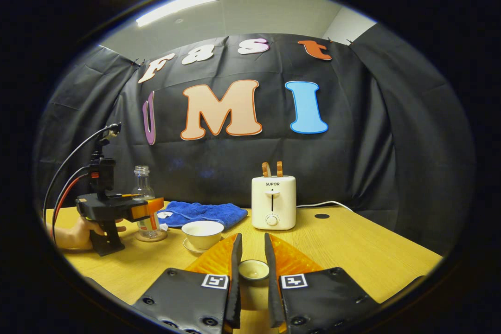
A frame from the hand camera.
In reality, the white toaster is 0.123 meters wide.
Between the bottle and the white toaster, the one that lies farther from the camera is the white toaster.
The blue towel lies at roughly 0.436 meters from the camera.
